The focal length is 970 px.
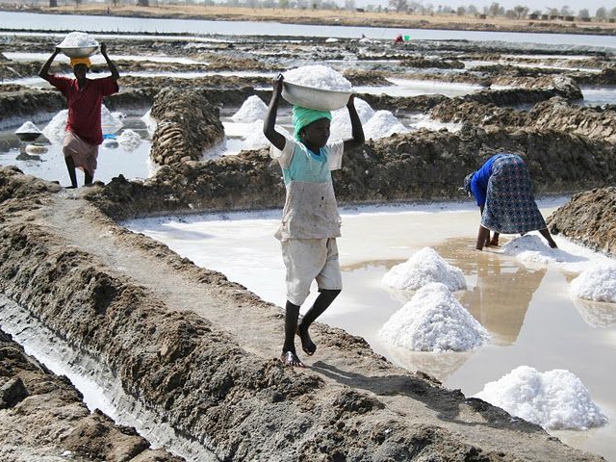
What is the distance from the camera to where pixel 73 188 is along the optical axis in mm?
8821

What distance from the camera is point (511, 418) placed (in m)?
4.11

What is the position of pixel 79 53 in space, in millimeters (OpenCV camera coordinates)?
(-1977, -1536, 8397)

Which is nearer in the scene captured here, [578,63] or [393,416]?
[393,416]

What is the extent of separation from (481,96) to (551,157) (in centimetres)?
932

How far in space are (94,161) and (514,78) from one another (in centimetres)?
1955

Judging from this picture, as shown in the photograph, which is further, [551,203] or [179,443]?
[551,203]

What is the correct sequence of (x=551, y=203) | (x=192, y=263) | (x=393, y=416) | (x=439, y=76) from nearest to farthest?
1. (x=393, y=416)
2. (x=192, y=263)
3. (x=551, y=203)
4. (x=439, y=76)

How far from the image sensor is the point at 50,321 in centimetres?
602

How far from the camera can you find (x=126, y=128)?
15.8m

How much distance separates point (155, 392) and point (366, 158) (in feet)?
20.0

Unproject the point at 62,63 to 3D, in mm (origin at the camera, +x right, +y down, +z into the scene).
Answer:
(-6995, -4778, 27625)

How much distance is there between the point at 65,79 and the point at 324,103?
15.6ft

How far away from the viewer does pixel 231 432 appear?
4.27 metres

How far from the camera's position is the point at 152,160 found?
39.3ft

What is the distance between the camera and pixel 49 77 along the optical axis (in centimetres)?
842

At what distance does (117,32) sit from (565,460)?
48.6m

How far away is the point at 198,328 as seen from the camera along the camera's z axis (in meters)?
5.01

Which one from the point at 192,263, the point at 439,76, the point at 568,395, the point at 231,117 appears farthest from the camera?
the point at 439,76

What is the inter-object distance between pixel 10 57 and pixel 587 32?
2141 inches

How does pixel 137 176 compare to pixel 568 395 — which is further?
pixel 137 176

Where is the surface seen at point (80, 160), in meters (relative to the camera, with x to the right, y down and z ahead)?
(-2.06, -0.64, 8.78)

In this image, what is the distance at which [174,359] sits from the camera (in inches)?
192
